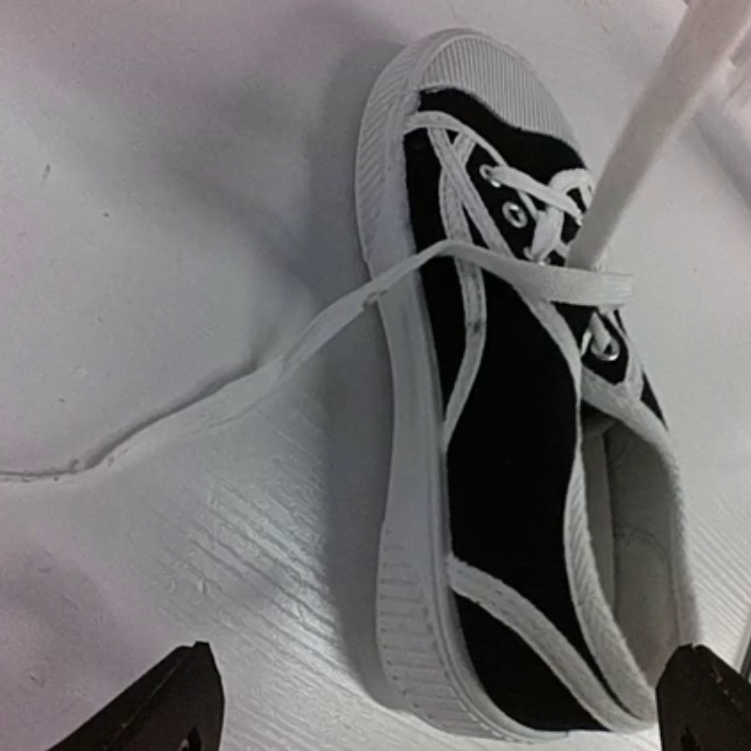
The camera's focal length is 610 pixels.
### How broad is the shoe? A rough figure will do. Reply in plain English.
Maybe 0.07 metres.

